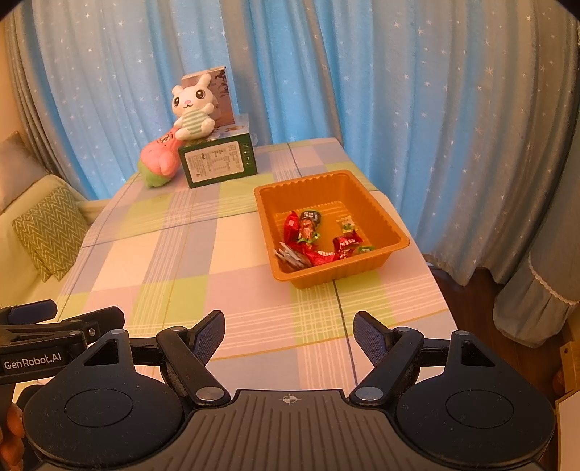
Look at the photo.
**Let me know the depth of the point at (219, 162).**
69.7 centimeters.

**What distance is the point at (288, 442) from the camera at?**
4.3 centimeters.

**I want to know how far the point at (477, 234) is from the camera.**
103.3 centimeters.

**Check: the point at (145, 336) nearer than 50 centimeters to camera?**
Yes.

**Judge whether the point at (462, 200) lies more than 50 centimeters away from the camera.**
Yes.

